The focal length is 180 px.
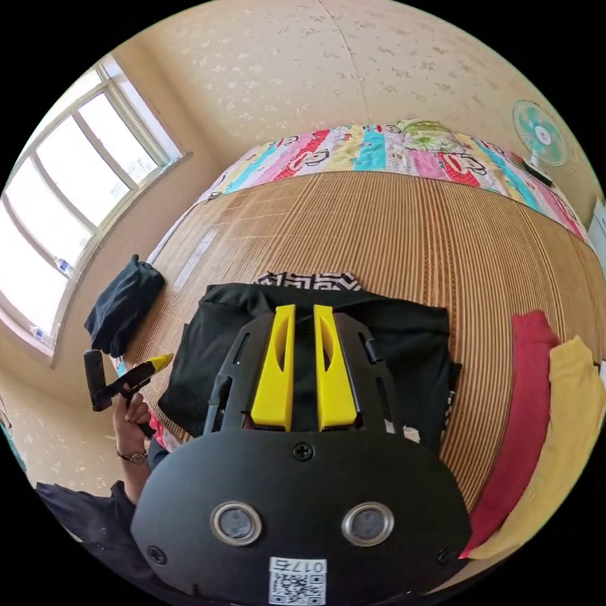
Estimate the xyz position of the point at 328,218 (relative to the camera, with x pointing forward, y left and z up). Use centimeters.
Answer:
(44.3, -6.6, 22.0)

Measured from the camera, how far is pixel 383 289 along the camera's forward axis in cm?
30.8

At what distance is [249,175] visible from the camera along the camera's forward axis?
0.84 meters

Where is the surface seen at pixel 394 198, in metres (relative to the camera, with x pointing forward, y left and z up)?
(0.418, -0.254, 0.293)

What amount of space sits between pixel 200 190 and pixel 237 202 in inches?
39.43

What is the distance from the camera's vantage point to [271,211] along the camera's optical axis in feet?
1.79

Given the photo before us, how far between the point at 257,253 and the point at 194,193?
137.0 centimetres

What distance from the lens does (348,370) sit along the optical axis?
7.4 centimetres

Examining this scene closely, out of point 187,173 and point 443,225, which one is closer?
point 443,225

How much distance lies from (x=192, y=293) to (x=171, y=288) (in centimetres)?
16.2

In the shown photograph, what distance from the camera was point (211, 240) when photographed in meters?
0.59

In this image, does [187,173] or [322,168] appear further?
[187,173]

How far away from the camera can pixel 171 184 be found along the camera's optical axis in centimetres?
103.7

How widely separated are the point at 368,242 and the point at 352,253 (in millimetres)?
46

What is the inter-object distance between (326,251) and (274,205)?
311mm

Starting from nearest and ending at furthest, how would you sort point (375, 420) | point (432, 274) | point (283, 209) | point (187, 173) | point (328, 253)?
point (375, 420)
point (432, 274)
point (328, 253)
point (283, 209)
point (187, 173)

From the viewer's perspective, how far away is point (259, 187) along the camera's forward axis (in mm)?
695

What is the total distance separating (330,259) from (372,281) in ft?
0.34

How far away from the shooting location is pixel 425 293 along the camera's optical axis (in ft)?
0.92

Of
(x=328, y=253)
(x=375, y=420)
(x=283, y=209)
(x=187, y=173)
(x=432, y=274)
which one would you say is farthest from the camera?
(x=187, y=173)

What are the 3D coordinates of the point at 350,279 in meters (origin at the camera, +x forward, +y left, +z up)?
(0.329, -0.089, 0.044)

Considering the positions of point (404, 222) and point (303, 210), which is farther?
point (303, 210)

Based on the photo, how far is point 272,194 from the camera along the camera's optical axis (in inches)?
23.95
